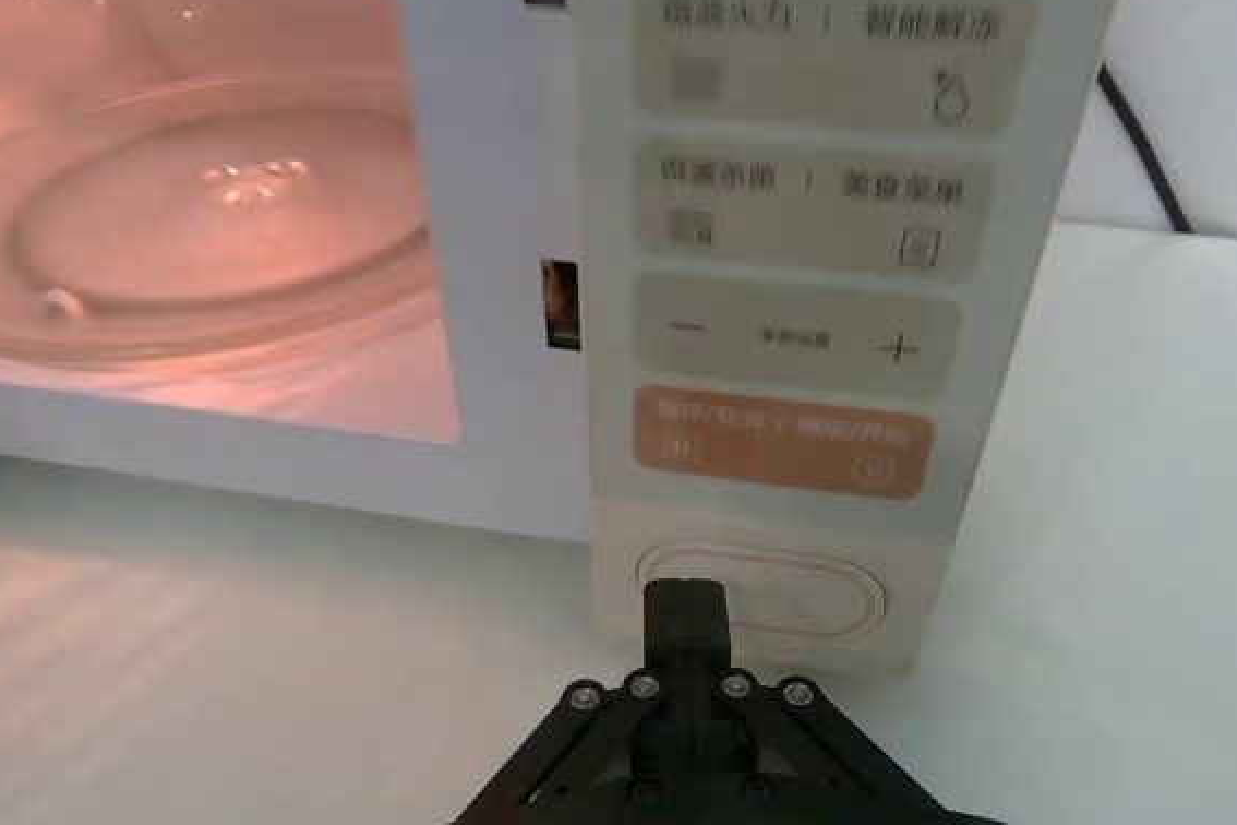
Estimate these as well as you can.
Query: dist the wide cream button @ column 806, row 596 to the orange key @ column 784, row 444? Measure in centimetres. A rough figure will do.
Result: 5 centimetres
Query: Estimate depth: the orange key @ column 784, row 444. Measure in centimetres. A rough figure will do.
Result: 17 centimetres
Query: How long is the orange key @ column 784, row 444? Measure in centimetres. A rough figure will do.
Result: 6 centimetres
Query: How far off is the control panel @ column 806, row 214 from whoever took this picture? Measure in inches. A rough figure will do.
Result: 6 inches
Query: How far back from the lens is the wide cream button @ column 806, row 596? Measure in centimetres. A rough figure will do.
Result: 19 centimetres
